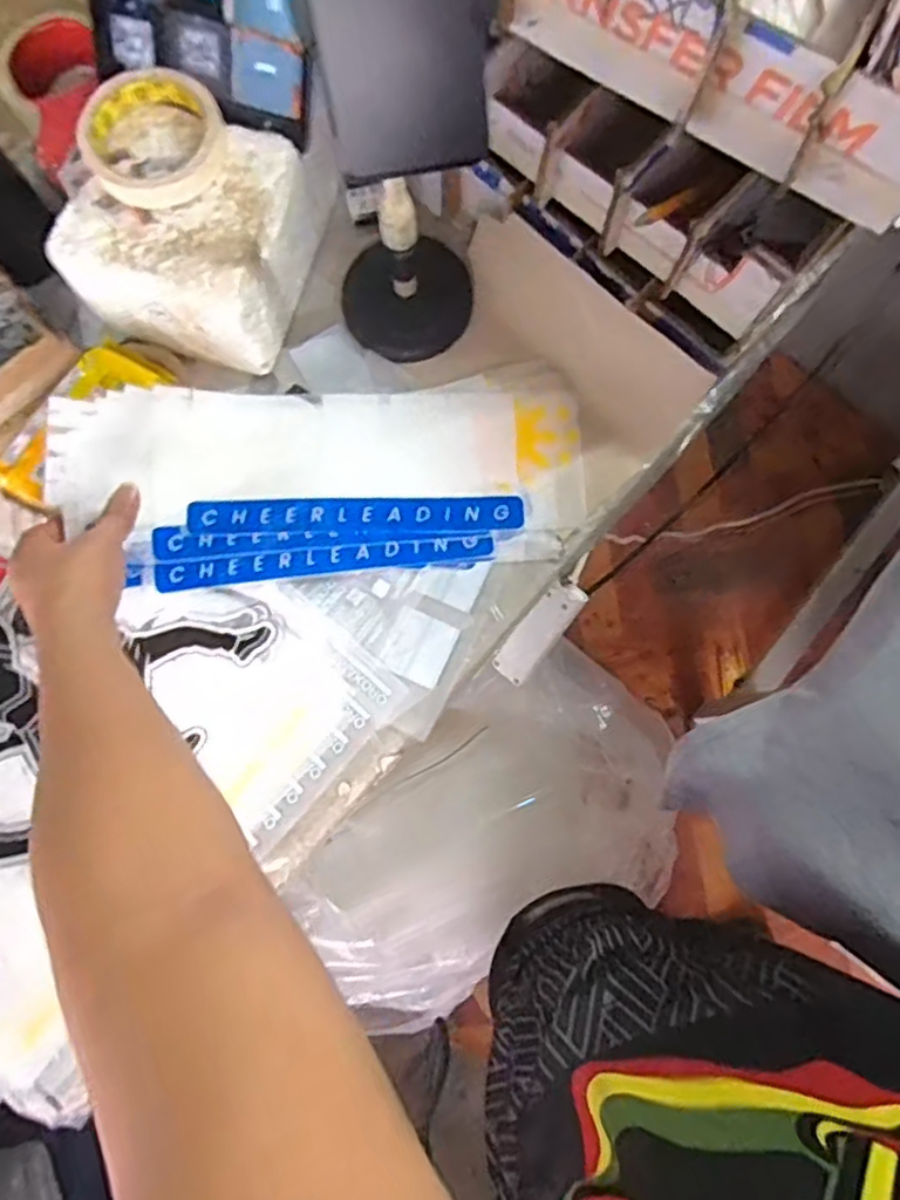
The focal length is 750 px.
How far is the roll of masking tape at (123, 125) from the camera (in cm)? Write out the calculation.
Endpoints: (76, 141), (227, 141)
Actual span ~ 10.3 cm
Apparent span = 227 - 76 = 151 px
Depth = focal length * actual span / apparent span = 750 * 10.3 / 151 = 51.2 cm
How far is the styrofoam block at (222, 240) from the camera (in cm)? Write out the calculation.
Endpoints: (49, 235), (324, 235)
Actual span ~ 20.8 cm
Apparent span = 324 - 49 = 275 px
Depth = focal length * actual span / apparent span = 750 * 20.8 / 275 = 56.7 cm
